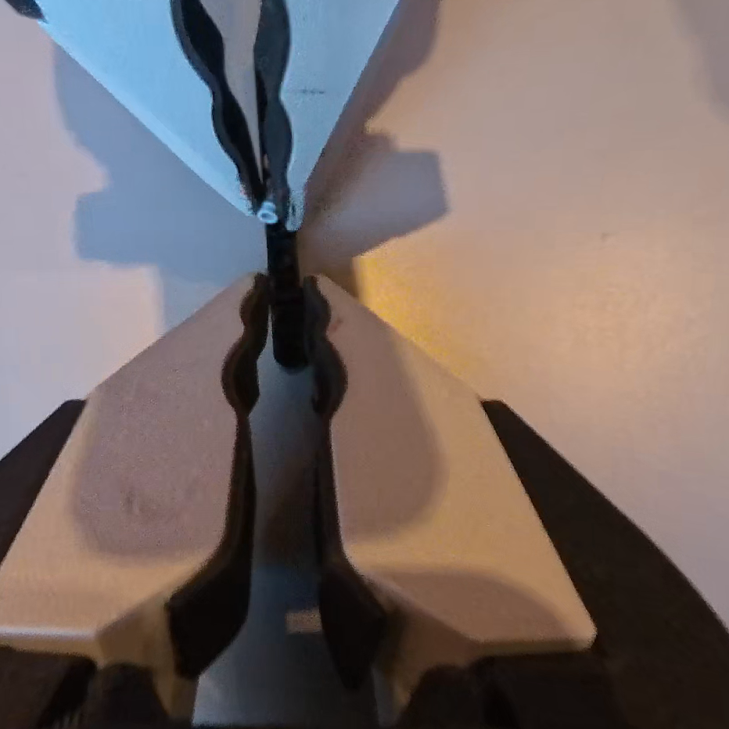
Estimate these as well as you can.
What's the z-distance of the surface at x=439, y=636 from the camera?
It's 6.7 centimetres away.
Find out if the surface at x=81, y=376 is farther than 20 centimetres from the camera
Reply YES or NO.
NO.
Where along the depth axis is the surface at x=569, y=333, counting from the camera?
Roughly 15.5 centimetres from the viewpoint.
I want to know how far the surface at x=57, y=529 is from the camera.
Around 7.2 centimetres.
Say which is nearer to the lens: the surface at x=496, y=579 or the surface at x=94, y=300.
Pretty sure it's the surface at x=496, y=579.
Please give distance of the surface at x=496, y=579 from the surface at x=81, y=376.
About 11.2 centimetres.
